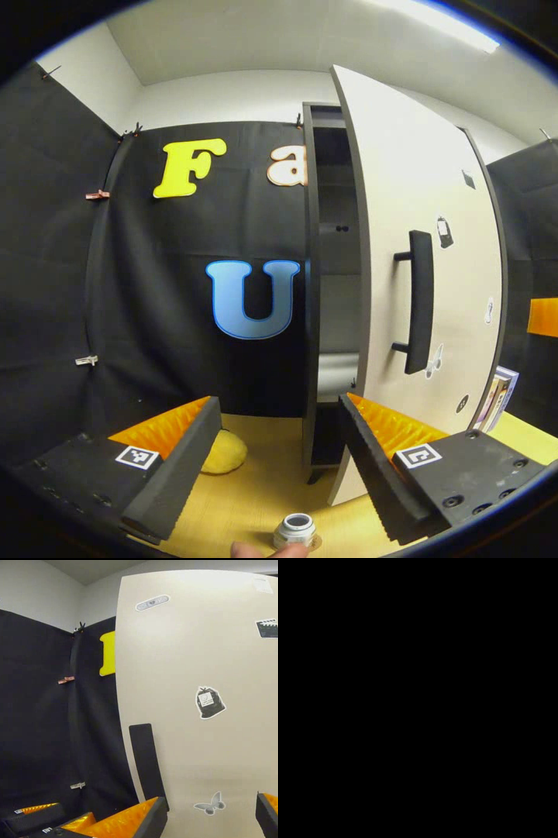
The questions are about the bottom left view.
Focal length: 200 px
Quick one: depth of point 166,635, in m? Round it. That's 0.33 meters.
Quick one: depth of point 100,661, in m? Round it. That's 0.96 meters.
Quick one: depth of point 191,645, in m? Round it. That's 0.31 meters.
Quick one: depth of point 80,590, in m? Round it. That's 1.14 meters.
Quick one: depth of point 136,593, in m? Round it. That's 0.36 meters.
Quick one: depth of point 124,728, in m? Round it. That's 0.33 meters.
